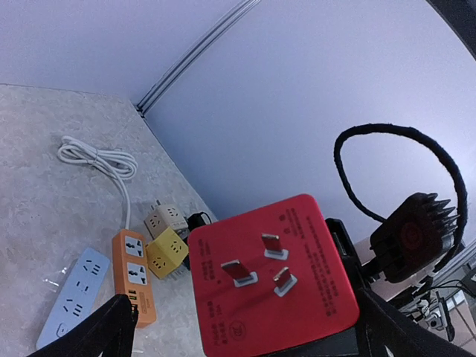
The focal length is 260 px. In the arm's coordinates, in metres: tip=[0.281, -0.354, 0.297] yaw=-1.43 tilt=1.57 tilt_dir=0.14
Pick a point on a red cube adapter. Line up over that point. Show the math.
Red cube adapter: pixel (263, 312)
Where the gripper would land: (242, 309)
Offset right in the picture ≈ 0.001 m
Offset up in the picture ≈ -0.006 m
Picture right, in the arm's axes = (cos(yaw), sin(yaw)) = (cos(-1.43), sin(-1.43)) = (0.140, -0.990)
Picture up, in the arm's axes = (-sin(yaw), cos(yaw)) = (0.990, 0.140)
Move = offset right · picture right + offset up · picture up = 0.001 · (0.140, -0.990) + (-0.006) · (0.990, 0.140) = (-0.006, -0.002) m
New position = tip + move = (0.281, -0.354) + (-0.006, -0.002) = (0.275, -0.356) m
Distance to move = √((-0.006)² + (-0.002)²) = 0.006 m
Already lined up (within 0.02 m)? 0.006 < 0.02, so yes
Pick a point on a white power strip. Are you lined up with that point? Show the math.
White power strip: pixel (73, 305)
Where the gripper would land: (242, 309)
Offset right in the picture ≈ -0.024 m
Offset up in the picture ≈ 0.095 m
Picture right, in the arm's axes = (cos(yaw), sin(yaw)) = (cos(-1.43), sin(-1.43)) = (0.140, -0.990)
Picture up, in the arm's axes = (-sin(yaw), cos(yaw)) = (0.990, 0.140)
Move = offset right · picture right + offset up · picture up = -0.024 · (0.140, -0.990) + 0.095 · (0.990, 0.140) = (0.091, 0.037) m
New position = tip + move = (0.281, -0.354) + (0.091, 0.037) = (0.372, -0.317) m
Distance to move = √(0.091² + 0.037²) = 0.098 m
Lined up (within 0.02 m)? 0.098 ≥ 0.02, so no
